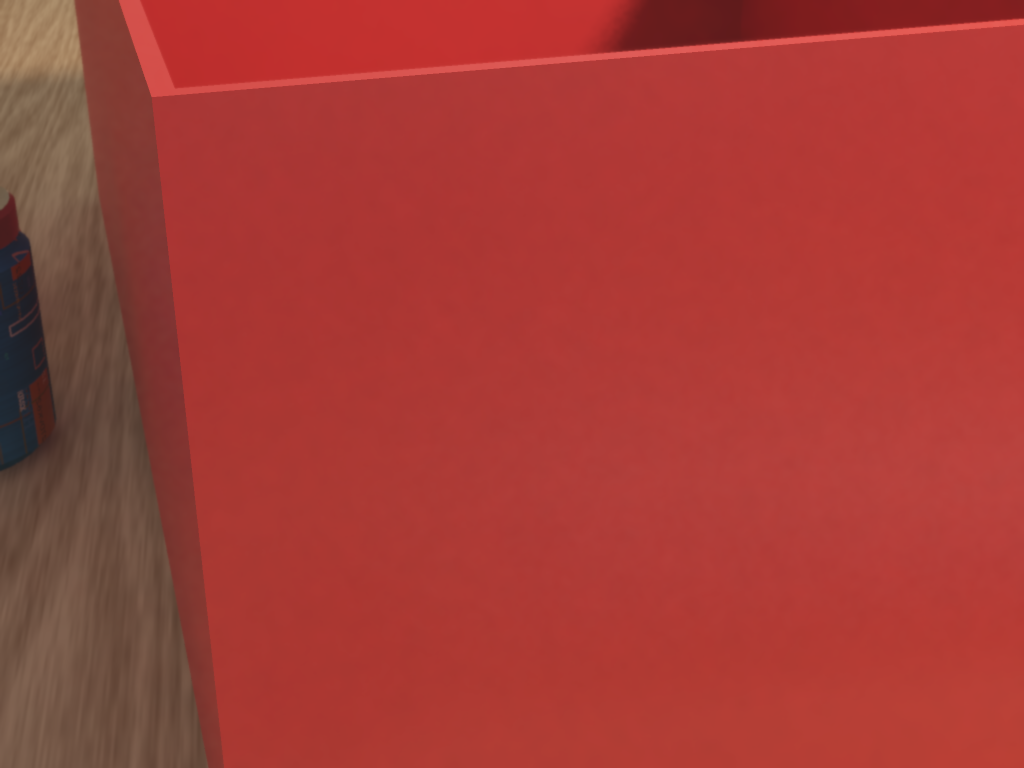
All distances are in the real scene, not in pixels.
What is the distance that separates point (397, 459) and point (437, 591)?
37mm

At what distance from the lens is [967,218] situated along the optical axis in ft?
1.198

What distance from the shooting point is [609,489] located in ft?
1.208

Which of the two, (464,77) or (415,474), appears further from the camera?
(415,474)

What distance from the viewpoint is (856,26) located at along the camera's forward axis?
33.07 inches

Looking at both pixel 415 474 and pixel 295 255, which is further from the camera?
pixel 415 474

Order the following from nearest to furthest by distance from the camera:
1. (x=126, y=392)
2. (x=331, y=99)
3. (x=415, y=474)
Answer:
(x=331, y=99) → (x=415, y=474) → (x=126, y=392)

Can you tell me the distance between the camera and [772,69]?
0.335 metres

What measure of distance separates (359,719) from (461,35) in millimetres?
623

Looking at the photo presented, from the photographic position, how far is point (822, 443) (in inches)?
14.98

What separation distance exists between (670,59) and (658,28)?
2.153ft

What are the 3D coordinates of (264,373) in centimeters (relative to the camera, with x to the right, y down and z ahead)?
(-5.2, -0.2, 33.1)

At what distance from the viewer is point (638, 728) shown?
402mm

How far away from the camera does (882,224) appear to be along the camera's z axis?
359 millimetres

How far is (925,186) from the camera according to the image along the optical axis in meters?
0.358

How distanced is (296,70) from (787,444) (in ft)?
1.963

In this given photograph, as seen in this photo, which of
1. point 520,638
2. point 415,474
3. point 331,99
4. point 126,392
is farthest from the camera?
point 126,392

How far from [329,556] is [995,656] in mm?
190

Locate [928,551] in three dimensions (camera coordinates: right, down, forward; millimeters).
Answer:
(106, 43, 405)

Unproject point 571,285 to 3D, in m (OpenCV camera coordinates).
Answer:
(0.013, -0.021, 0.343)

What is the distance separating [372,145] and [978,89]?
137 millimetres

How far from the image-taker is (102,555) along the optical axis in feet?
1.856

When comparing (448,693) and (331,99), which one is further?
(448,693)
